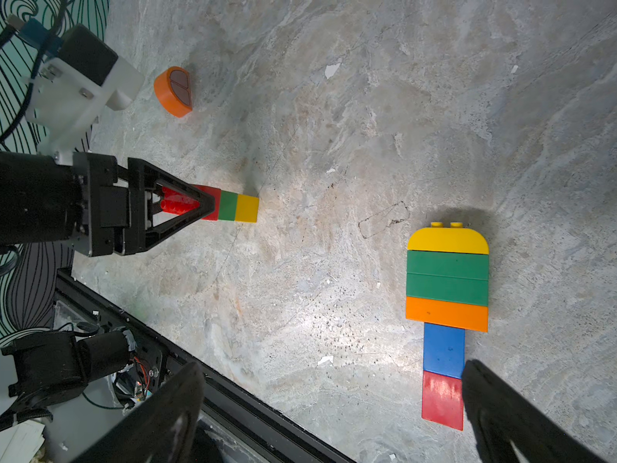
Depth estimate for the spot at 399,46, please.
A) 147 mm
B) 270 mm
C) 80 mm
B
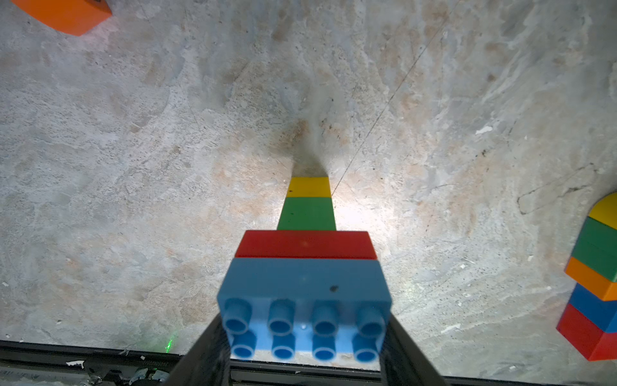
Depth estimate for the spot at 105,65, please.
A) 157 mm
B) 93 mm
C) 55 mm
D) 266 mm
A
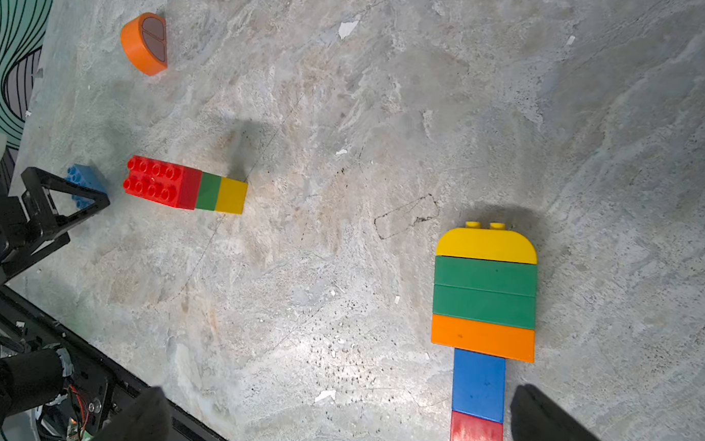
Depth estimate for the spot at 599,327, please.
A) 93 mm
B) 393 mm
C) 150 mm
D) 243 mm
D
